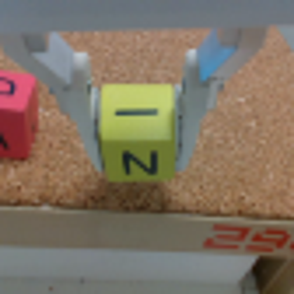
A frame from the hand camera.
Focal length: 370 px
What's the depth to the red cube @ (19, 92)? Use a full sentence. The distance from the camera to the red cube @ (19, 92) is 202 mm.
